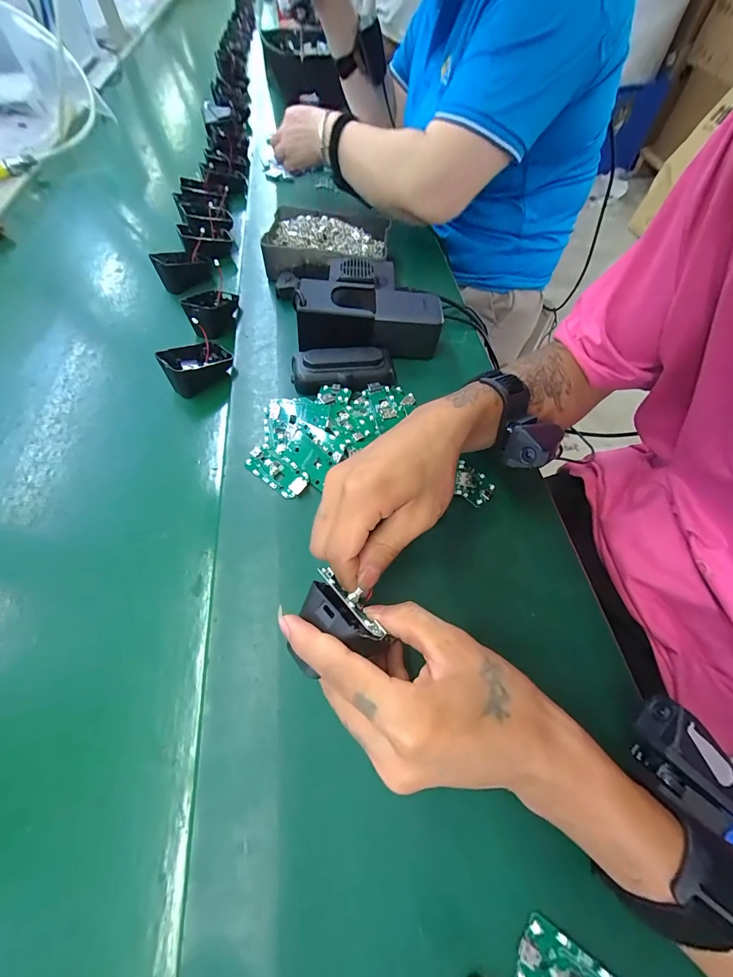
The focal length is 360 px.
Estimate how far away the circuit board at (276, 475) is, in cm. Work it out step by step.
Opposite edges: (251, 451), (305, 491)
Actual span ≈ 6.1 cm
Apparent span = √((305 - 251)² + (491 - 451)²) = 67 px
Depth = focal length · actual span / apparent span = 360 · 6.1 / 67 = 32.8 cm
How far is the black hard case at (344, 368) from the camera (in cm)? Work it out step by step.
Opposite edges: (292, 375), (393, 365)
Actual span ≈ 10.9 cm
Apparent span = √((393 - 292)² + (375 - 365)²) = 101 px
Depth = focal length · actual span / apparent span = 360 · 10.9 / 101 = 38.9 cm
